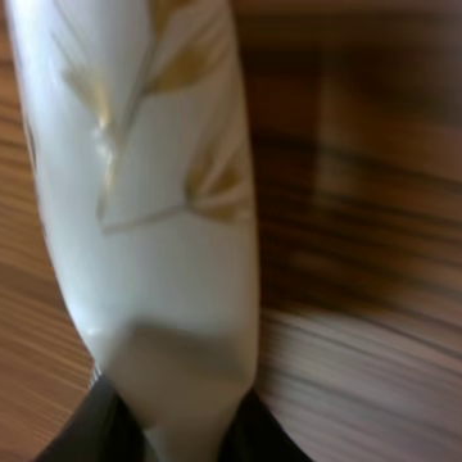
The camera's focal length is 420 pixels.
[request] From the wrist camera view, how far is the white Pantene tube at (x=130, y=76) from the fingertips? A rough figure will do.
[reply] About 7cm straight-line.
